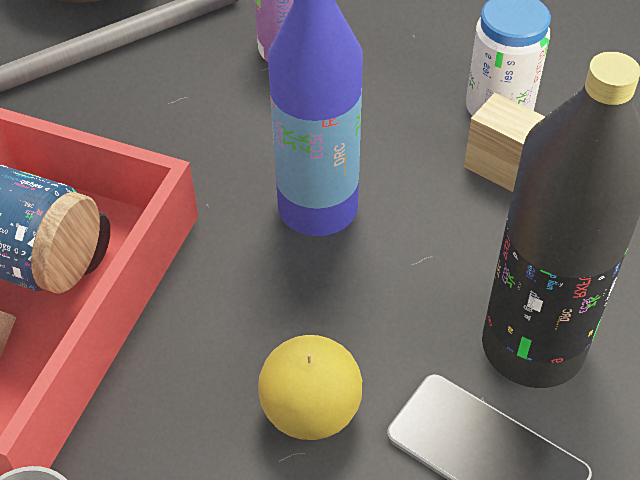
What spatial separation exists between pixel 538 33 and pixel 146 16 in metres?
0.424

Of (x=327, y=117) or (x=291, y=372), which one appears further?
(x=327, y=117)

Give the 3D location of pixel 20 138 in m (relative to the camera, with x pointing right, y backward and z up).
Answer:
(-0.278, -0.932, 0.094)

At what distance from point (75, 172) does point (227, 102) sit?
0.182m

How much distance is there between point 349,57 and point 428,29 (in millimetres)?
347

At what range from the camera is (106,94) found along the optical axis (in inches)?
41.13

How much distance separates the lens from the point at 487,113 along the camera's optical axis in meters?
0.928

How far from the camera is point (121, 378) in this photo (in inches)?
32.90

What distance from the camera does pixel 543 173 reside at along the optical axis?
0.652 metres

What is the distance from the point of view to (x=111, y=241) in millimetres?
921

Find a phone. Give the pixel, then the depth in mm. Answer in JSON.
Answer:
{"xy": [475, 439], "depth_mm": 789}

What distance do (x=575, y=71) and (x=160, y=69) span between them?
43.9 cm

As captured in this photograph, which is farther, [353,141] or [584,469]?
[353,141]

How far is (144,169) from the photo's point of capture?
0.896 m

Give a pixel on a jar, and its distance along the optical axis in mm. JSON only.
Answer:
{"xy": [508, 52], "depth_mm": 926}

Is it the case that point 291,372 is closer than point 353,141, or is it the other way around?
point 291,372

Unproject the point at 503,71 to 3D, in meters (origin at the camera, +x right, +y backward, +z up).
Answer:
(0.173, -0.944, 0.159)

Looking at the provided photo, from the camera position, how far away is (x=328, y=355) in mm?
762

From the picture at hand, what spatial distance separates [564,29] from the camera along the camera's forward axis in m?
1.101
